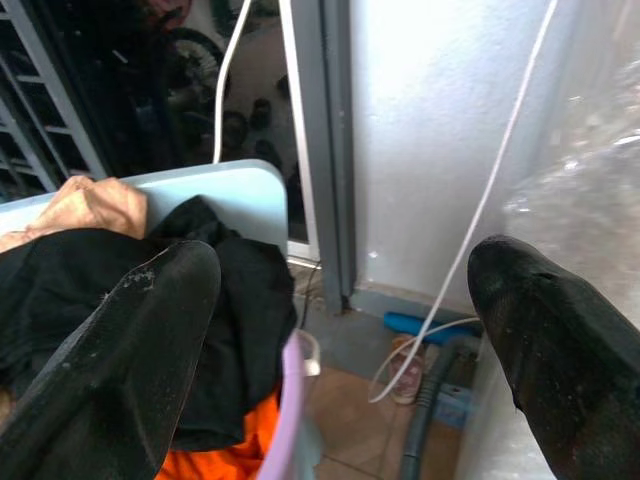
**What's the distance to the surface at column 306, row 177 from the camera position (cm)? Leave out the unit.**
97.6

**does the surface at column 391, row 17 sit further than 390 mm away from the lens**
Yes.

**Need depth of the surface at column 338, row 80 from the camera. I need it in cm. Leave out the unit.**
71.5

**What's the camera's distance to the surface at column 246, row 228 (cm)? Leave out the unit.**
45.3

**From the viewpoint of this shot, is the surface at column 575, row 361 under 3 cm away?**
No.

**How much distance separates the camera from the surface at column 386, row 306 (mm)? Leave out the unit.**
1048

